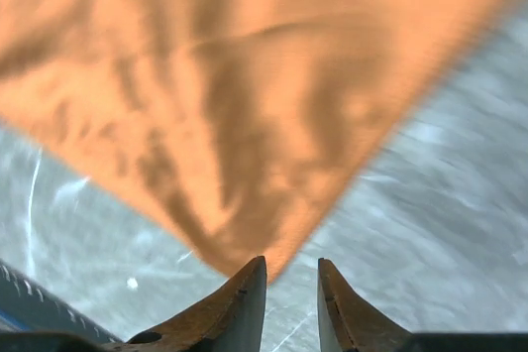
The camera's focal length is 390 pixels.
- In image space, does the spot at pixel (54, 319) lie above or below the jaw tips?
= Below.
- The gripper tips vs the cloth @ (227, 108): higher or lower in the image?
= Lower.
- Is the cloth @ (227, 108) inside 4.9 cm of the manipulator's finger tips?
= No.
